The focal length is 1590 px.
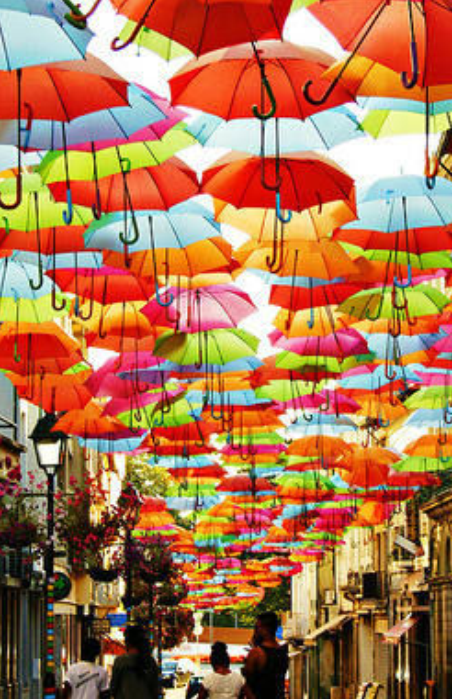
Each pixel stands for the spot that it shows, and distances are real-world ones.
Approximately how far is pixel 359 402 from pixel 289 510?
872 inches

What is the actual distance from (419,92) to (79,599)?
135ft

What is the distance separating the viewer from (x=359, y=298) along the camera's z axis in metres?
19.3

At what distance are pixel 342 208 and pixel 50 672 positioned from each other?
30.6ft

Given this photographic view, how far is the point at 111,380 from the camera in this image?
24.2m

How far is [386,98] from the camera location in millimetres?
13240

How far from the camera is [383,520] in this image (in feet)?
149

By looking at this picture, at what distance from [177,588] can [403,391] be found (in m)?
36.3

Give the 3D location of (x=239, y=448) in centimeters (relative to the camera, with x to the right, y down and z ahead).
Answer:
(31, 223, 3566)

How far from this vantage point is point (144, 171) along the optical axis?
49.4 ft

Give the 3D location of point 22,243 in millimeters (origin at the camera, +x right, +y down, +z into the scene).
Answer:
(-2092, -1099, 16430)

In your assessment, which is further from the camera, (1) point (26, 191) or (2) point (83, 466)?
(2) point (83, 466)

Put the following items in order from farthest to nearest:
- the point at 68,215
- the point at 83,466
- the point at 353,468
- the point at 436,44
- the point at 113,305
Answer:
the point at 83,466, the point at 353,468, the point at 113,305, the point at 68,215, the point at 436,44

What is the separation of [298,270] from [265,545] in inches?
2183

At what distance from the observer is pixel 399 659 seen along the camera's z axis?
57.6 meters

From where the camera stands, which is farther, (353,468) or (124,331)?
(353,468)

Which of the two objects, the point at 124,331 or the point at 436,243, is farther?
the point at 124,331

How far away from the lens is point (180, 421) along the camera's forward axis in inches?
1150

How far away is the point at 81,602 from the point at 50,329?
31.9 metres

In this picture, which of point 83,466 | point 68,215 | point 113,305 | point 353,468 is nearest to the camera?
point 68,215

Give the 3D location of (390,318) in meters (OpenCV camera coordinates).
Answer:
(2.11, -0.40, 20.35)

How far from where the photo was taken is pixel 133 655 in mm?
15063

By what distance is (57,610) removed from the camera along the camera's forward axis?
151 feet
